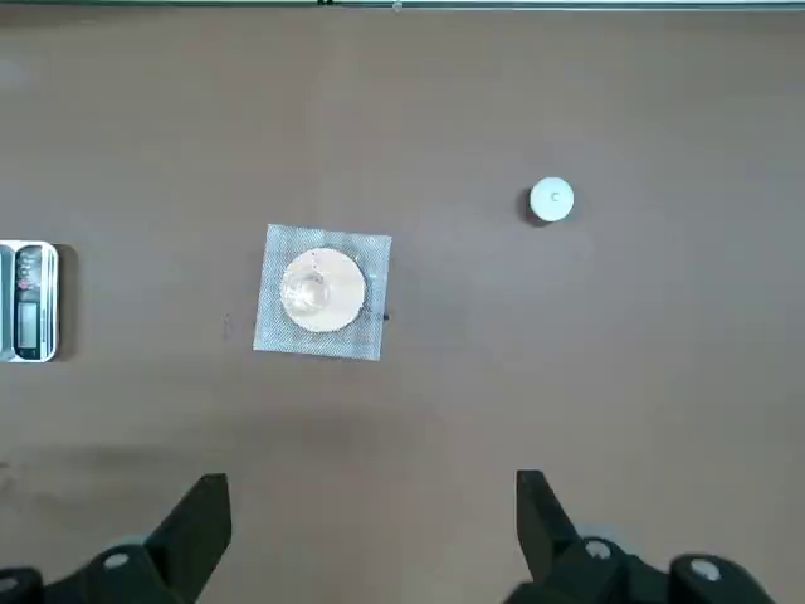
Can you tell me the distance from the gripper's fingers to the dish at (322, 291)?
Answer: 13.3 in
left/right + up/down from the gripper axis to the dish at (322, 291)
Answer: 2.9 in left; 1.2 in up
